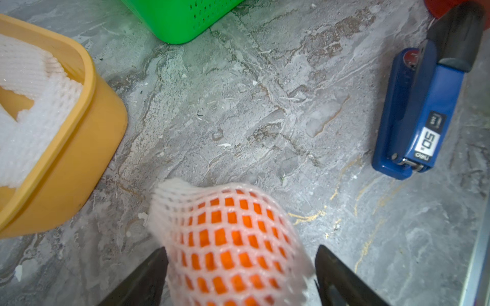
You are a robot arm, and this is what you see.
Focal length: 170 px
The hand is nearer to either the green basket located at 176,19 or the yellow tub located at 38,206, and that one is the yellow tub.
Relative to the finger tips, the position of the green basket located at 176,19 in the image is higher.
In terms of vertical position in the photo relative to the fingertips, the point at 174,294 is further down.
